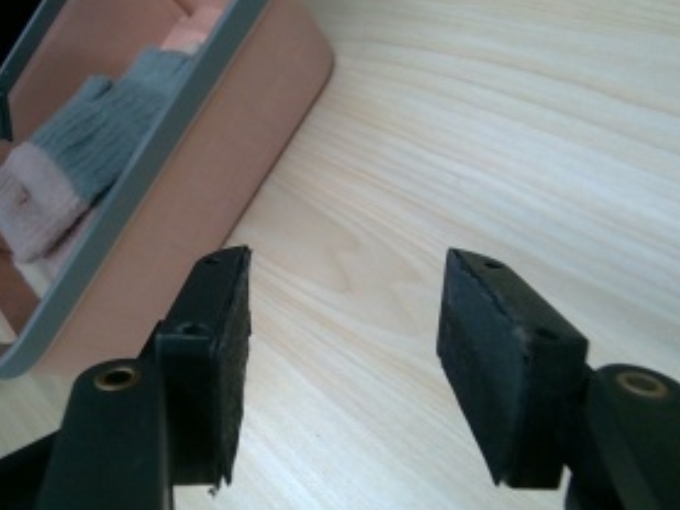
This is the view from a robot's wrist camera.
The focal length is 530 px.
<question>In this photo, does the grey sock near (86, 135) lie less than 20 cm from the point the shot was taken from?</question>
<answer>No</answer>
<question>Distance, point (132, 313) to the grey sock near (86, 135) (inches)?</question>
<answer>4.3</answer>
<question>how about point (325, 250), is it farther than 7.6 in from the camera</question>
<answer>Yes</answer>
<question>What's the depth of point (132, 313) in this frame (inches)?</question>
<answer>11.0</answer>
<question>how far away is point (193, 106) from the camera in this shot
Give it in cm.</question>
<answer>24.4</answer>
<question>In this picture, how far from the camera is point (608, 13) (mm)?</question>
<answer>250</answer>
